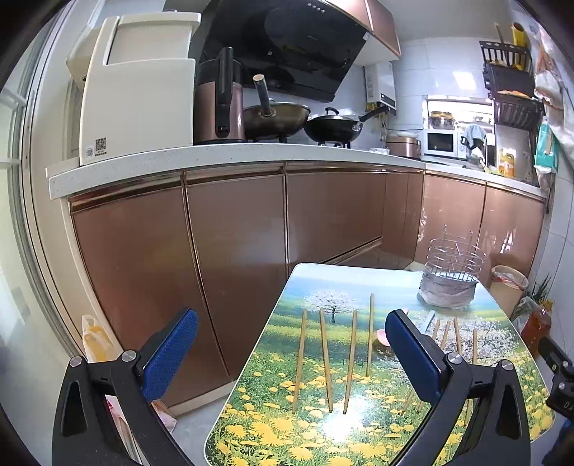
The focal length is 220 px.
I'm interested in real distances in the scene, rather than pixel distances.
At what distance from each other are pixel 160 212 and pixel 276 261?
340 mm

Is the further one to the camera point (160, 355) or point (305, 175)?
point (305, 175)

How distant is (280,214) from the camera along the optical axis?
589 millimetres

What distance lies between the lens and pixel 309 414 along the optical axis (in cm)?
23.7

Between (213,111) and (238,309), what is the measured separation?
1.710 ft

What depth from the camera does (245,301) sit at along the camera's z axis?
23.27 inches

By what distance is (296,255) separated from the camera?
669 mm

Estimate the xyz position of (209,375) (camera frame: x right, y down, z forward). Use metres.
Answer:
(-0.257, 0.414, 0.572)

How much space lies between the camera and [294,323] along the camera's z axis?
42.5 centimetres

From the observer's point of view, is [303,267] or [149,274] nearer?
[149,274]

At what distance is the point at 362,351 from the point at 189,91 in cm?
61.8

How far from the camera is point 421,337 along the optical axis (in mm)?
77

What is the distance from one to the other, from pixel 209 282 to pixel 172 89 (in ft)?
1.49

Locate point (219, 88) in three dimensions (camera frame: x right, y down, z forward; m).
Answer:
(-0.166, -0.358, 0.395)

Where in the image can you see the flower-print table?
(358, 430)

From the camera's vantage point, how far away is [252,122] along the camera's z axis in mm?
701

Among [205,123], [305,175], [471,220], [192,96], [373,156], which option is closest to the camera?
[192,96]

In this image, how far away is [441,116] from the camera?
1368 mm
